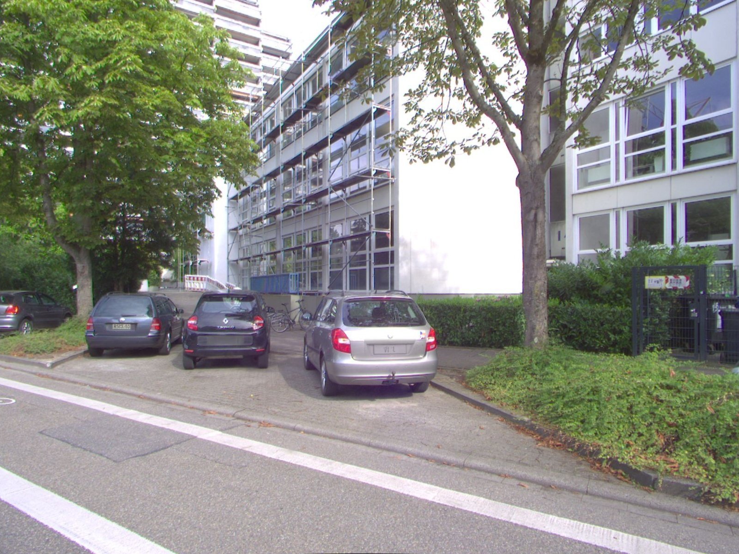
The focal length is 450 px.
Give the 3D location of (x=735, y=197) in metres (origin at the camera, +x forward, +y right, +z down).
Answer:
(13.45, 10.60, -2.21)

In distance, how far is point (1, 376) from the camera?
791 cm

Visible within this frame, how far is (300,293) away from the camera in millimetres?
22246

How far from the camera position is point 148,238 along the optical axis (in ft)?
67.3

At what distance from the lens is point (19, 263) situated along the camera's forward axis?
26.7m

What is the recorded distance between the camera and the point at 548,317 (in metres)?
6.88

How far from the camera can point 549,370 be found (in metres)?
6.19

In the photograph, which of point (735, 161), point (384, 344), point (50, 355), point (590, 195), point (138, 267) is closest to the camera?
point (384, 344)

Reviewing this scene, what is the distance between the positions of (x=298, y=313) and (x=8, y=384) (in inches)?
390

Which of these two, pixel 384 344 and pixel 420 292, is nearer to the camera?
pixel 384 344

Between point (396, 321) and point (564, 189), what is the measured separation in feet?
55.0

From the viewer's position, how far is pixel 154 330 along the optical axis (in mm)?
9979

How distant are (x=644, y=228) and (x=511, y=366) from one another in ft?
56.7

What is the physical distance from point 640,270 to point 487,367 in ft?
16.1

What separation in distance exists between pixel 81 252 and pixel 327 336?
37.0 feet

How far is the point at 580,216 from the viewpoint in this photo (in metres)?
17.5

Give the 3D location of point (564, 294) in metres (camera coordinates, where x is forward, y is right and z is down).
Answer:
(11.15, 4.74, 0.41)

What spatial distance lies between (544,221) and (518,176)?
786 mm

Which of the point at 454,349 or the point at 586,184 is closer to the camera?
the point at 454,349

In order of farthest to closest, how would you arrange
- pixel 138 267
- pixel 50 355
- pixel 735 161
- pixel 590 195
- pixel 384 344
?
pixel 138 267 > pixel 590 195 > pixel 735 161 > pixel 50 355 > pixel 384 344

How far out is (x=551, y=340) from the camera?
21.9 ft

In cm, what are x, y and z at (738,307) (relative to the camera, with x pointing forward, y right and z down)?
(1105, 882, 71)

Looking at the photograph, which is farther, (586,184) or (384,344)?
(586,184)
